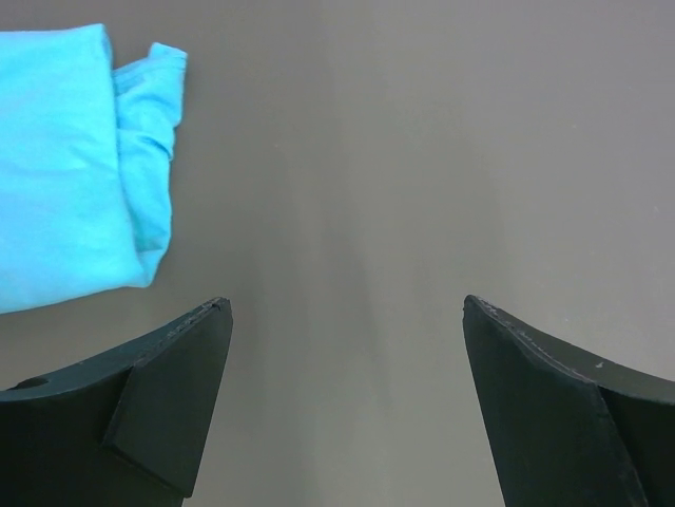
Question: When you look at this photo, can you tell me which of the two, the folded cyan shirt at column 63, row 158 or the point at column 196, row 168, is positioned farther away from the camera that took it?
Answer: I think the point at column 196, row 168.

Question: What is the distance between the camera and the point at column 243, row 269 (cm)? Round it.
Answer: Around 29 cm.

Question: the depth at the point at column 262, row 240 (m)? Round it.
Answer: Estimated at 0.30 m.

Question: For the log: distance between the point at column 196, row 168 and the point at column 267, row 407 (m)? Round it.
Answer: Around 0.18 m, point to point.

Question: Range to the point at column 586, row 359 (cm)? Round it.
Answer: It's about 9 cm away.

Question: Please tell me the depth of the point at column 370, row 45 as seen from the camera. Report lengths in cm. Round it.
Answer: Roughly 35 cm.

